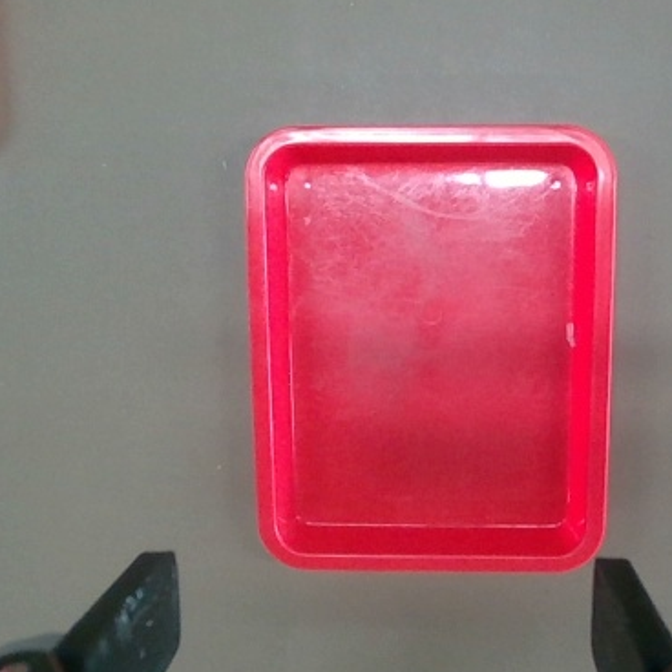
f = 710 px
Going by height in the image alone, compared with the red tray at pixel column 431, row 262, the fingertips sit lower.
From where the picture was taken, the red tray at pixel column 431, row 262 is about 53.8 cm away.
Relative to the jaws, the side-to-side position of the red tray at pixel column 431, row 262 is 0.9 cm to the right.
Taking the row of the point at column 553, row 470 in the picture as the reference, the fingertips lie below it.
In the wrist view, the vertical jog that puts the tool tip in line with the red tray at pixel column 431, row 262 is 5.6 cm up.
